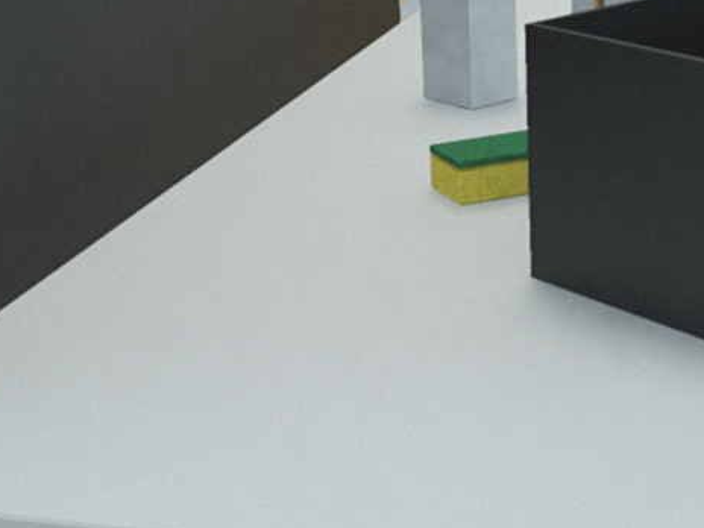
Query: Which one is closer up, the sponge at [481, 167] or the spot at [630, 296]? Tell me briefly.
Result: the spot at [630, 296]
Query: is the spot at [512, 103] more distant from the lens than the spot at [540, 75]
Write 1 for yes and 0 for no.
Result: 1
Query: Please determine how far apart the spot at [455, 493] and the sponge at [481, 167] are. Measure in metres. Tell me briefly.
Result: About 0.49 metres, straight-line.
